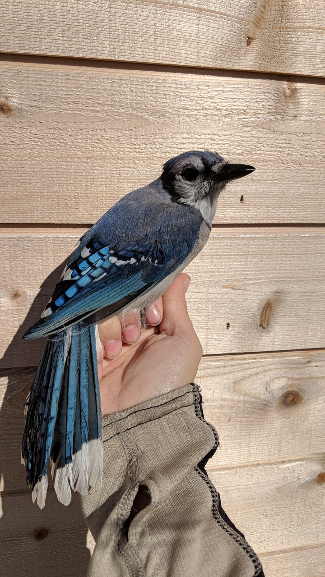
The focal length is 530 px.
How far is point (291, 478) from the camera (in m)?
0.476
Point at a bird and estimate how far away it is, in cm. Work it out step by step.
Pixel: (102, 295)
Endpoints: (33, 500), (192, 150)
Span in the image = √((192 - 33)² + (500 - 150)²) = 384 px
Physical span ≈ 25.0 cm
Distance = focal length × physical span / span in the image = 530 × 25.0 / 384 = 34.5 cm
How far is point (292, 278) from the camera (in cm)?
43.7
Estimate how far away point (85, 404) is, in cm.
33.2
